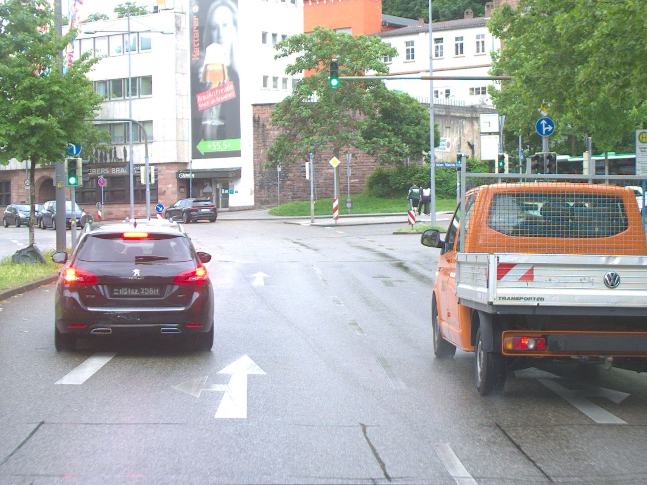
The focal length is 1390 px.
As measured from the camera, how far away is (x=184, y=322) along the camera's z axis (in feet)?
47.3

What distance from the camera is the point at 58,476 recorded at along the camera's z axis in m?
8.38

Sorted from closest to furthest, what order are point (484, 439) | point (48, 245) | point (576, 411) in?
point (484, 439), point (576, 411), point (48, 245)

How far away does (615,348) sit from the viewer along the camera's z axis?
10.9m

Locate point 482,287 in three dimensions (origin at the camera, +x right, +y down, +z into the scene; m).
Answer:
(1.45, 0.42, 12.69)

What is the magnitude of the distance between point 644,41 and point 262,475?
66.5ft

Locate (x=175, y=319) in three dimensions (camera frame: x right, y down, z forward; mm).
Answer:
(-1540, 796, 14434)

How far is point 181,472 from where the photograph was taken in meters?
8.50

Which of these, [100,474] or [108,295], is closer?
[100,474]

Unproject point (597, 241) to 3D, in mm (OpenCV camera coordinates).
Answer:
(2542, -15, 12889)

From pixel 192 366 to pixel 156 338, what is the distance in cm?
48

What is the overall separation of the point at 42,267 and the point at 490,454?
24.2 metres

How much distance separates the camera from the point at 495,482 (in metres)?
8.36

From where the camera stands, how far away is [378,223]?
2614 inches

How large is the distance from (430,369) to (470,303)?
138cm

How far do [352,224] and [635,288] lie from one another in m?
56.2

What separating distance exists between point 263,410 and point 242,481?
9.90ft

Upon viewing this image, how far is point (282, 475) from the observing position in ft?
27.8

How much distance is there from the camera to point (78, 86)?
1317 inches

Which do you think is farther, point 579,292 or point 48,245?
point 48,245

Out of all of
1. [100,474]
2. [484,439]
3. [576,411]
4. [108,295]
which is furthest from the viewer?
[108,295]

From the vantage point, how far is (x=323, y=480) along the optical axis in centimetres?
826

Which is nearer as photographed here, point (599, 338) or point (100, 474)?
point (100, 474)
